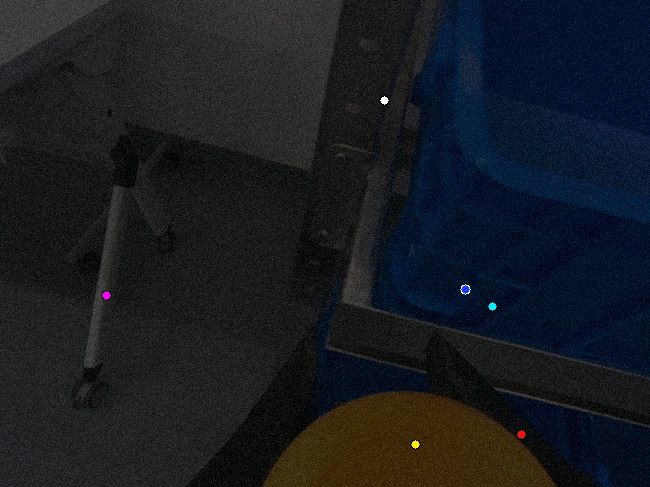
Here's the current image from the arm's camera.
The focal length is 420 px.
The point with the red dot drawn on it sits 6.8 cm from the camera.
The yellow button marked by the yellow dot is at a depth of 6.1 cm.
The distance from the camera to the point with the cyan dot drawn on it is 26.2 cm.
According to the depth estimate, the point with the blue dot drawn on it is 25.2 cm from the camera.
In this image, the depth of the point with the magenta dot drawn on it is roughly 85.6 cm.
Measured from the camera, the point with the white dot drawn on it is 32.0 cm away.
